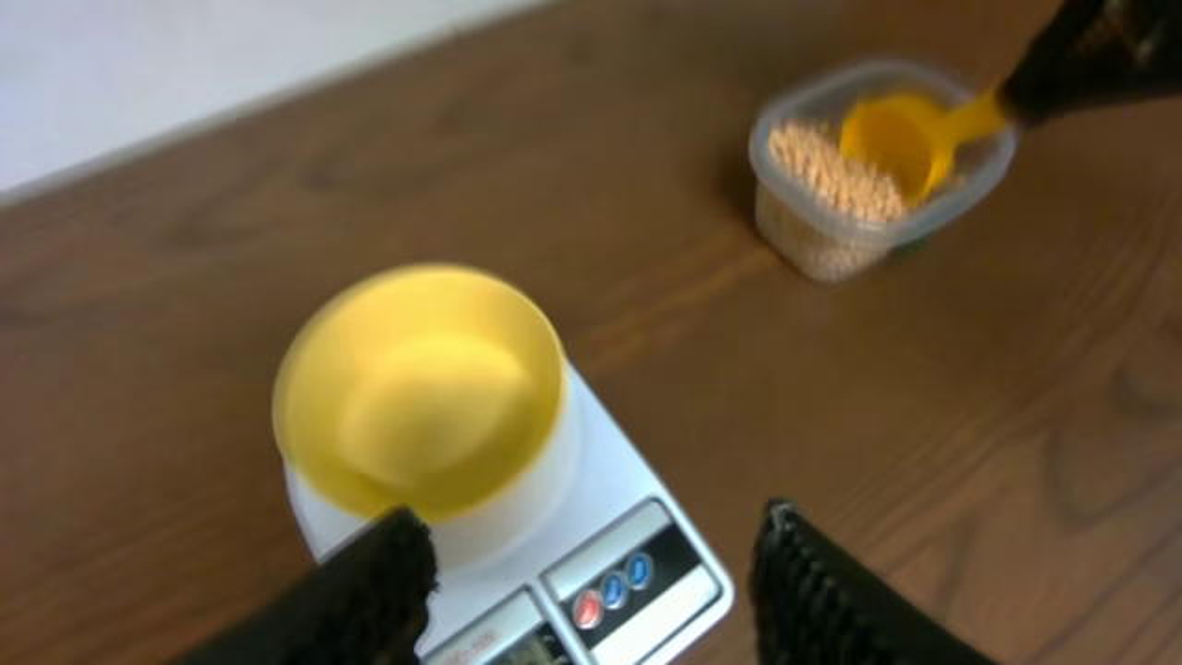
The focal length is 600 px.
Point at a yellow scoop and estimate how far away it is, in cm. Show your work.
Position in the image: (905, 135)
Endpoints: (892, 95), (954, 164)
Span in pixels = √((954 − 892)² + (164 − 95)²) = 93 px
Real span ≈ 5.4 cm
Depth = focal length × real span ÷ span in pixels = 600 × 5.4 ÷ 93 = 34.8 cm
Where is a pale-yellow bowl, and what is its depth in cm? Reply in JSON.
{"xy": [420, 385], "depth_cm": 29.3}
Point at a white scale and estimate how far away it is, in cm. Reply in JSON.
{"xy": [604, 588], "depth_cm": 27.1}
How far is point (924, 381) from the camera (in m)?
0.358
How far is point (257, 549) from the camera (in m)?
0.291
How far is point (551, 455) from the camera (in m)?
0.285
